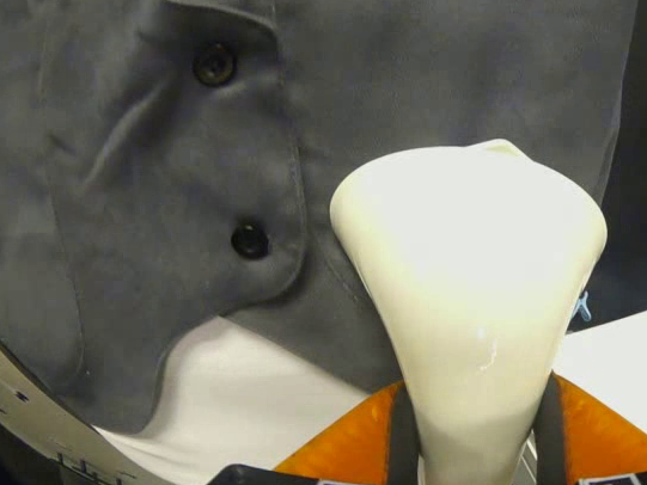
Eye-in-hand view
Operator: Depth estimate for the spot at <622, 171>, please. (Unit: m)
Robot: The camera is 0.837 m from the spot at <622, 171>.
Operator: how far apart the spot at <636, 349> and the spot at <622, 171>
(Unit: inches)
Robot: 26.4 in
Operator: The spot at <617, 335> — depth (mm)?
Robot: I'd estimate 493 mm.
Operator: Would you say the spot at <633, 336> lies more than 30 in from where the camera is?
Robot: no
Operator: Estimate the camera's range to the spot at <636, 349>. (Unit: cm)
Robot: That's 46.2 cm.
